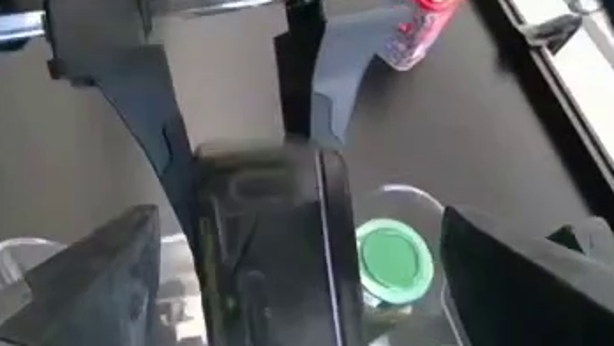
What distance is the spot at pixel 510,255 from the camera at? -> around 8.7 centimetres
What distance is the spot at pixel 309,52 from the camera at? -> around 17.4 centimetres
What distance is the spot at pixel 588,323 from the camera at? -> around 7.1 centimetres
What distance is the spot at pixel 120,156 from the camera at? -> around 41.8 centimetres
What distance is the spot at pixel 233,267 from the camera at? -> around 11.5 centimetres
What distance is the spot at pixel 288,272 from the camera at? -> around 11.6 centimetres
